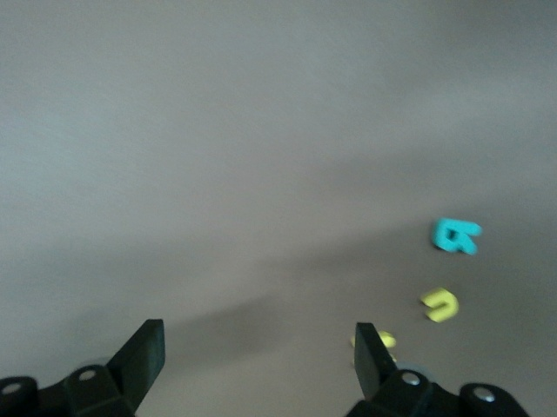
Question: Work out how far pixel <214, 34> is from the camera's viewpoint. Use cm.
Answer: 23.7 cm

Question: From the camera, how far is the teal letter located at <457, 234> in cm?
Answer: 27.3 cm

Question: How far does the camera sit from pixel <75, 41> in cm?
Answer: 23.0 cm

